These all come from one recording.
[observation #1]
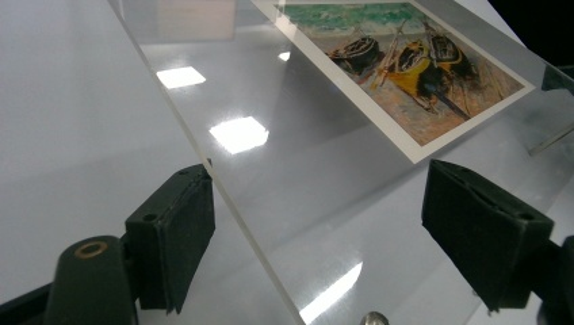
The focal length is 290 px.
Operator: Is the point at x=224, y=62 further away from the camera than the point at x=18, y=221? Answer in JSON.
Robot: {"estimate": true}
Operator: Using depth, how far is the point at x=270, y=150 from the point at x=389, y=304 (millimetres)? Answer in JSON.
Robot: {"estimate_mm": 102}
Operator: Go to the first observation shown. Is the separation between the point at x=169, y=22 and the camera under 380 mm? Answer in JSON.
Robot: {"estimate": true}
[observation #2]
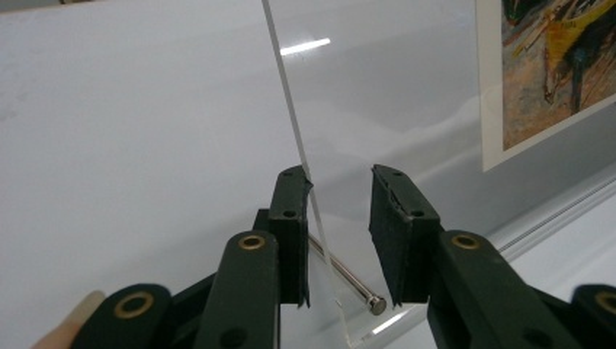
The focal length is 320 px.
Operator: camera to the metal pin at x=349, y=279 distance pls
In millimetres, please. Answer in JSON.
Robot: {"estimate_mm": 154}
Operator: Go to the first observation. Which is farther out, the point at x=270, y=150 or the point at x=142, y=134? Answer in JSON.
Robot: {"estimate": "point at x=270, y=150"}
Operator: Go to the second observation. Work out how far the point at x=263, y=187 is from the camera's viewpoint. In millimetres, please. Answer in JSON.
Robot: {"estimate_mm": 202}
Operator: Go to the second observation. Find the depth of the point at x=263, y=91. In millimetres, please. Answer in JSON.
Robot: {"estimate_mm": 263}
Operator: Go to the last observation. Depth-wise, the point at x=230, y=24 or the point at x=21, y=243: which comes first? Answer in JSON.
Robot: {"estimate": "point at x=21, y=243"}
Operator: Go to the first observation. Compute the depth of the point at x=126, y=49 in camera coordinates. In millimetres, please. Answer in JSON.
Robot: {"estimate_mm": 155}
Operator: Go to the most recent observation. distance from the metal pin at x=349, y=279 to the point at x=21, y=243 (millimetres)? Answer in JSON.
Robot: {"estimate_mm": 179}
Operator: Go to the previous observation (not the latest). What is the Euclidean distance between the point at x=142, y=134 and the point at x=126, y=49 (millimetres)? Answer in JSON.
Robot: {"estimate_mm": 52}
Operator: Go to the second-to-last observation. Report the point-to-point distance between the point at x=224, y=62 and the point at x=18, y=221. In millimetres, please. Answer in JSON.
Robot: {"estimate_mm": 124}
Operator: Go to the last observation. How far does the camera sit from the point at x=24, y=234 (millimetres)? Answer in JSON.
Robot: {"estimate_mm": 175}
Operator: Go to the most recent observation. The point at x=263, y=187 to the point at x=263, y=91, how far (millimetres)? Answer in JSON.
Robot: {"estimate_mm": 98}
